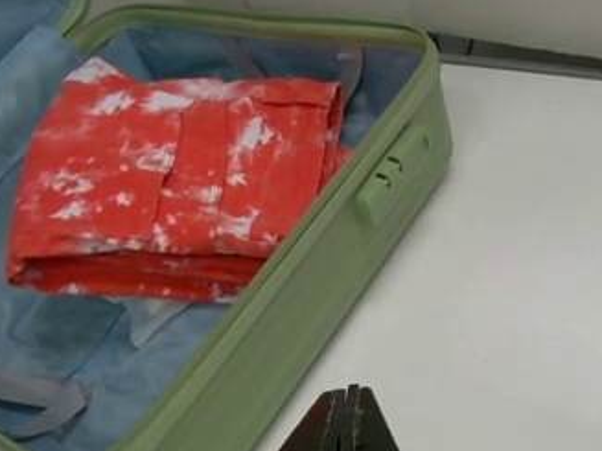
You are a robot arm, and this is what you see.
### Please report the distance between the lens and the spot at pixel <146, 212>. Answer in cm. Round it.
Approximately 55 cm.

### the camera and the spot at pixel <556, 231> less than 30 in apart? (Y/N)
Y.

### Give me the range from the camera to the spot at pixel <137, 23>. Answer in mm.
Approximately 795 mm.

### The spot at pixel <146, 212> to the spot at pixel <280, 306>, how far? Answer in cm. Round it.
Approximately 15 cm.

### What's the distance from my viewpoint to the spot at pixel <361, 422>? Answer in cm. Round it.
Approximately 12 cm.

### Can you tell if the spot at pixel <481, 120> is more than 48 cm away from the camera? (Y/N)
Y.

